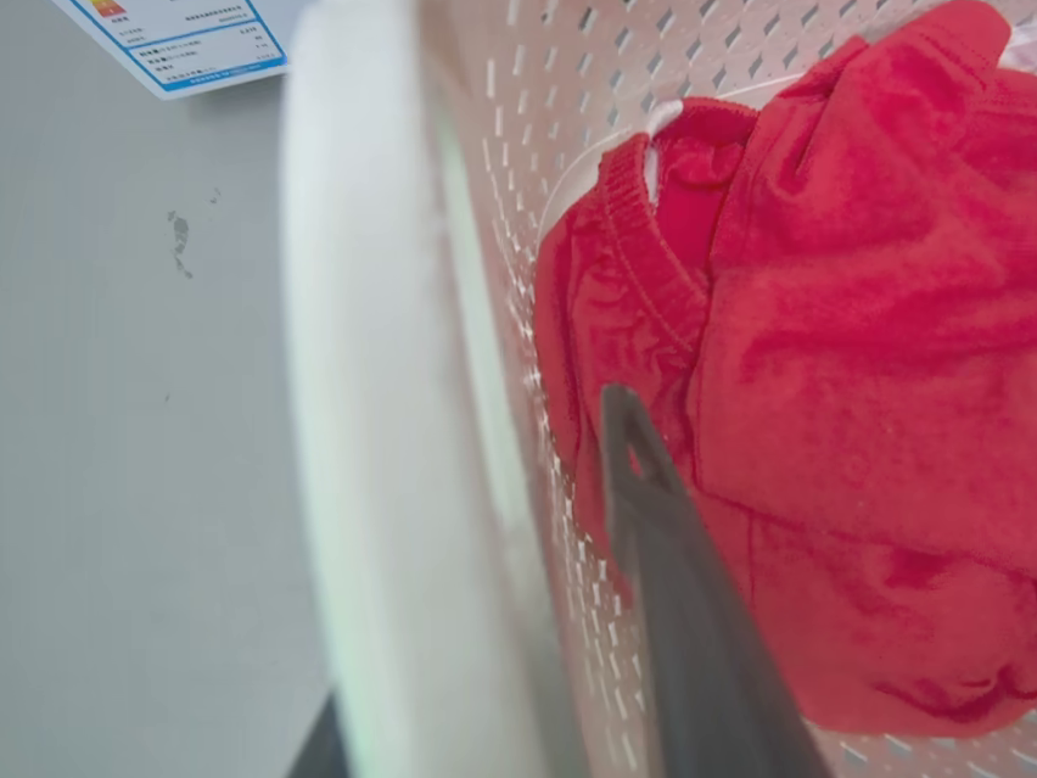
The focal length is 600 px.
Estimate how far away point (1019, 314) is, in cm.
18.3
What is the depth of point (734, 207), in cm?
21.7
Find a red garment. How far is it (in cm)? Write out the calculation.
Location: (954, 311)
Opposite edges: (919, 20), (967, 733)
Size in the image = √((967 - 919)² + (733 - 20)²) = 715 px
Real size ≈ 23.4 cm
Depth = focal length · real size / size in the image = 600 · 23.4 / 715 = 19.6 cm
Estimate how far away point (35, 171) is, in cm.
38.7
